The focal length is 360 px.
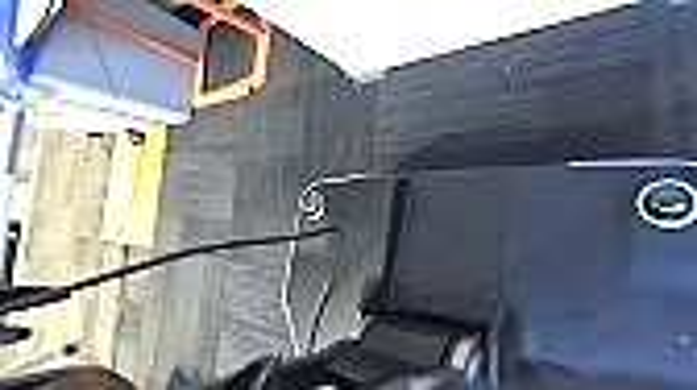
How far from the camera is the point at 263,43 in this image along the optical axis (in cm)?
133.7

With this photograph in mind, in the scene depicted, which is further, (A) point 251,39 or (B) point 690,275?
(A) point 251,39

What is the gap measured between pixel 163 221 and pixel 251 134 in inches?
26.12

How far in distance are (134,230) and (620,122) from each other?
194.3 cm

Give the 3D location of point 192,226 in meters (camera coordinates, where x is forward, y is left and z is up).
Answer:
(1.495, 0.602, -0.114)

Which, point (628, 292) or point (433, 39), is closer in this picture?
point (628, 292)

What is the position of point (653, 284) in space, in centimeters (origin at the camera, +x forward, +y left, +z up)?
(41.0, -35.9, -9.8)

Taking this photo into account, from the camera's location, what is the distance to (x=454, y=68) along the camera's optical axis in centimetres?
88.8

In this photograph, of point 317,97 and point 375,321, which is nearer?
point 375,321

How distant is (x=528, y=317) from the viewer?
480 millimetres

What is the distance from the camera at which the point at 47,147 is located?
2.972 meters

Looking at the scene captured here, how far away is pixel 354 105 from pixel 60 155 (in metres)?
2.722

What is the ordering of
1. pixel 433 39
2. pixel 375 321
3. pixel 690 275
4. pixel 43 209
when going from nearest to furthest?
pixel 690 275 < pixel 375 321 < pixel 433 39 < pixel 43 209

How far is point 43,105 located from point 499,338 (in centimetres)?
176.9

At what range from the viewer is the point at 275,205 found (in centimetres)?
120.5

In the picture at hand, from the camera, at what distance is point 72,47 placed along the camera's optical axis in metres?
1.258

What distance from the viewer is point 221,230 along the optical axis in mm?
1367

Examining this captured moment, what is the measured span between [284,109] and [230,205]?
1.354 feet

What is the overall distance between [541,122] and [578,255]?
38.9 centimetres

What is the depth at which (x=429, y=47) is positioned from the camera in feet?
2.944

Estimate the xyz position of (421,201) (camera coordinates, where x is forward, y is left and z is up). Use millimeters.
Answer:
(671, -153, -5)

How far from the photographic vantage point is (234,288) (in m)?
1.272

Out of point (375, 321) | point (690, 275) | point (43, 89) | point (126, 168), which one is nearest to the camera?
point (690, 275)
